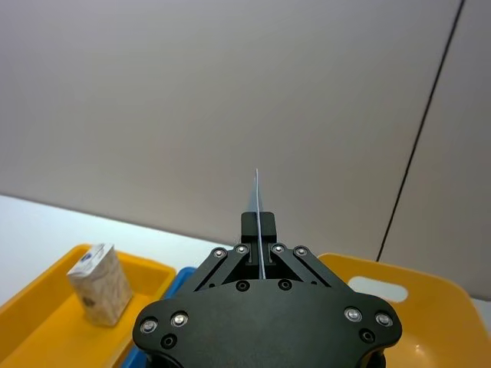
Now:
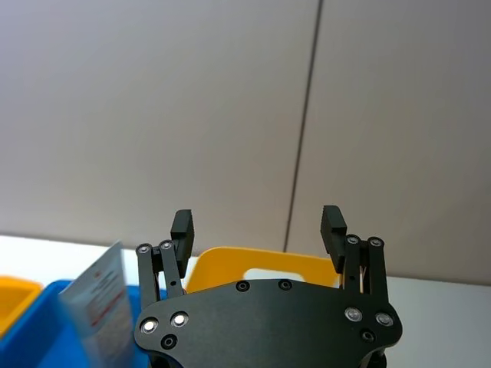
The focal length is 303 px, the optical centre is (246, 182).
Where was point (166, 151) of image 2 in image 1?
[277, 161]
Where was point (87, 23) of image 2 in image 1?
[228, 48]
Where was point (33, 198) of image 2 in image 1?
[153, 193]
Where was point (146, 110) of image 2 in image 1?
[266, 124]
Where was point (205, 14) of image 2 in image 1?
[336, 43]
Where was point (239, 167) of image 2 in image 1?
[344, 181]
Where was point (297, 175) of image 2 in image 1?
[400, 192]
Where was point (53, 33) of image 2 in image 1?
[197, 56]
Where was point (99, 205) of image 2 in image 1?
[208, 203]
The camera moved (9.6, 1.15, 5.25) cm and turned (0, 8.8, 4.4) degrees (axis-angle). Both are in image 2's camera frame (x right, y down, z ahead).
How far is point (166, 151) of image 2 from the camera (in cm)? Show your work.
Match in image 1: (277, 161)
Lens distortion: small
Corrected for the turn = (277, 161) rotated by (0, -8.8, -4.4) degrees = (229, 161)
Parallax in x = 229 - 166 = 63 px
Pixels from centre = 229 - 246 = -17 px
Depth = (focal length * move right - pixels from centre * move ahead) / parallax = (303 * 9.6 - (-17) * 5.25) / 63 = (2908.8 - (-89.25)) / 63 = 2998.05 / 63 = 47.6 cm
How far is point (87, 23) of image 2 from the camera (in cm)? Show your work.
Match in image 1: (228, 48)
Lens distortion: small
Corrected for the turn = (228, 48) rotated by (0, -8.8, -4.4) degrees = (170, 48)
Parallax in x = 170 - 87 = 83 px
Pixels from centre = 170 - 246 = -76 px
Depth = (focal length * move right - pixels from centre * move ahead) / parallax = (303 * 9.6 - (-76) * 5.25) / 83 = (2908.8 - (-399)) / 83 = 3307.8 / 83 = 39.9 cm
